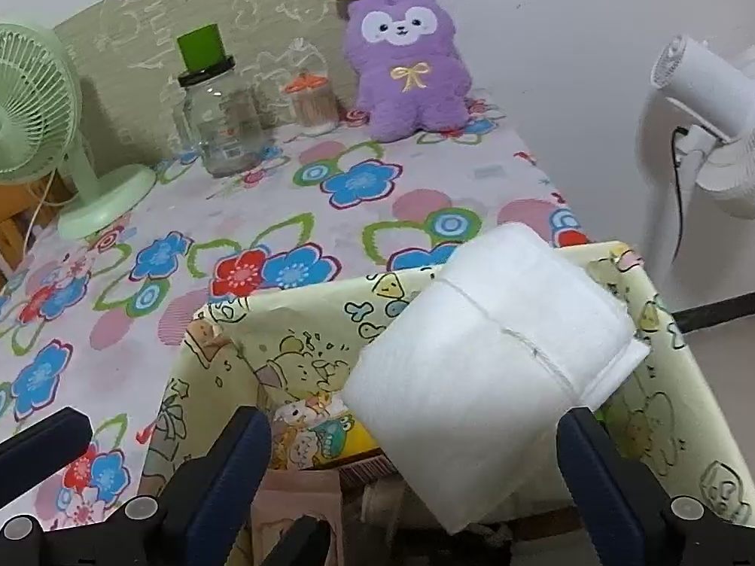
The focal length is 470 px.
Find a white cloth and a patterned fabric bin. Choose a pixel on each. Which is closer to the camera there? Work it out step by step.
White cloth: at (514, 339), depth ≈ 13.1 cm
Patterned fabric bin: at (251, 349), depth ≈ 20.5 cm
Comparison: 13.1 < 20.5
Answer: white cloth
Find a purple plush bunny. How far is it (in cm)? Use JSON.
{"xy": [414, 80], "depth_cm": 48.3}
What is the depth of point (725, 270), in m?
0.952
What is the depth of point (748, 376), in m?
0.974
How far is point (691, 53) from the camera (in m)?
0.454
